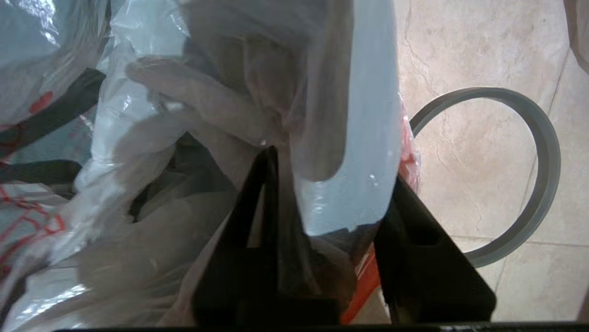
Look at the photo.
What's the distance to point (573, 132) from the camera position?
41.3 cm.

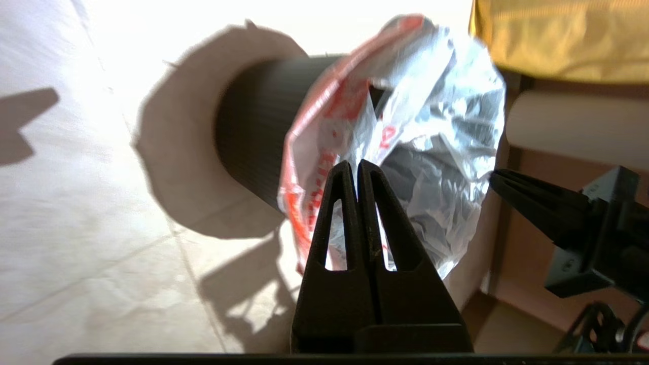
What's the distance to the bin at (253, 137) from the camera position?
37.4 cm.

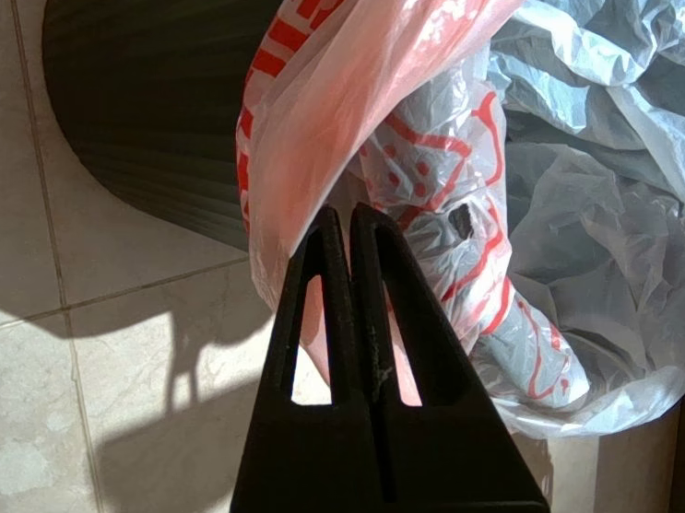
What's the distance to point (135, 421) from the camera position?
38.9 cm.

